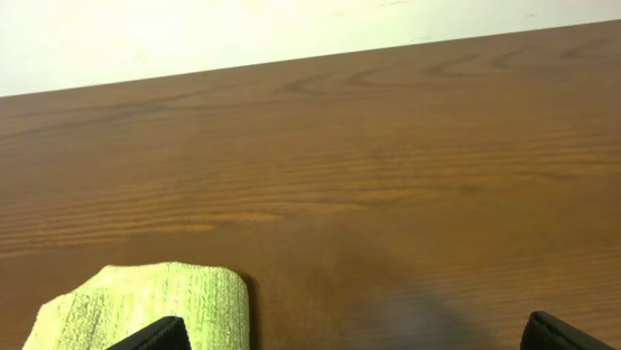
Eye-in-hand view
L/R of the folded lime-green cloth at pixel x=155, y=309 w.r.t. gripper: left
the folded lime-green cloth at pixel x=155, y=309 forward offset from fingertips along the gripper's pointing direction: 101 mm
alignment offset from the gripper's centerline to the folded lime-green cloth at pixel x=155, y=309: 119 mm left, 85 mm down
